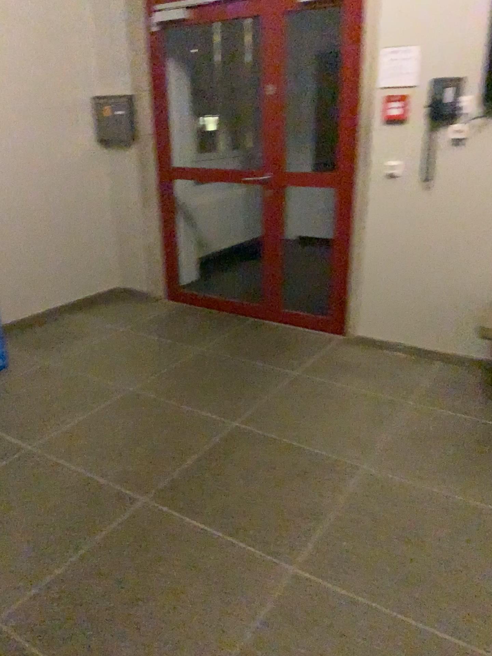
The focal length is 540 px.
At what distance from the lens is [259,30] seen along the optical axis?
350 centimetres

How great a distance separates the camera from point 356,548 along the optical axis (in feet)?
6.37

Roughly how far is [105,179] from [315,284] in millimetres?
1909

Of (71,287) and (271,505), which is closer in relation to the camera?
(271,505)

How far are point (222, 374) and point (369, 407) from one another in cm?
90

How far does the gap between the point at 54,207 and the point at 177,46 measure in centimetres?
152

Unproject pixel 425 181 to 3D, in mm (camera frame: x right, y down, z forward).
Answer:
(1052, -810, 3170)

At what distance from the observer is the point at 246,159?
4.61 meters

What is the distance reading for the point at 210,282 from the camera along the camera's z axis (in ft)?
16.1

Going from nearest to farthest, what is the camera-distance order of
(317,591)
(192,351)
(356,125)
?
1. (317,591)
2. (356,125)
3. (192,351)

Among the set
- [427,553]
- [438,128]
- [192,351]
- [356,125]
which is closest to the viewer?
[427,553]

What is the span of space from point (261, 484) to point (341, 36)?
8.31 ft

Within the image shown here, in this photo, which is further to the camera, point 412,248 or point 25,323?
point 25,323

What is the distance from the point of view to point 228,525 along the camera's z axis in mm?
2064

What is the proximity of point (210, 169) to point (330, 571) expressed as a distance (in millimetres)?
3129

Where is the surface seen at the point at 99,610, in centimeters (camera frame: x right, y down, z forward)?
(-46, 91, 172)

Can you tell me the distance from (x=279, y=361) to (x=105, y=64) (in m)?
2.60

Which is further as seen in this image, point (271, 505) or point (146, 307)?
point (146, 307)

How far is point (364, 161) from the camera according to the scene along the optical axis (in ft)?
11.1

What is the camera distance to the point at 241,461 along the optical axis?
8.05ft

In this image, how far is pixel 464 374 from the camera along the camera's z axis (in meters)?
3.18

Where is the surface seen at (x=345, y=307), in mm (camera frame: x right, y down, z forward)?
(694, -91, 3734)

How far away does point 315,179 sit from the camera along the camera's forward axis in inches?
141
